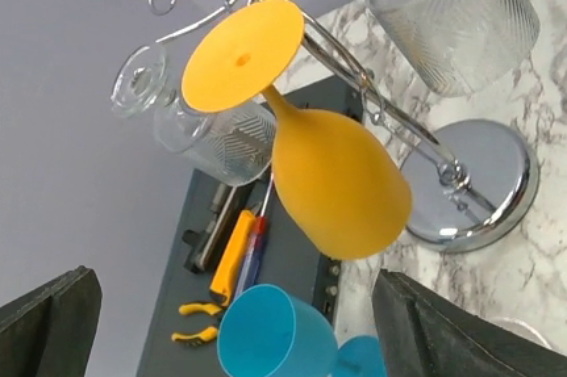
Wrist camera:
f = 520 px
Determine how far the end effector tips are from the blue cup at <275, 338>.
[A] 59.0 cm
[B] 34.6 cm
[C] 100.7 cm
-> [B]
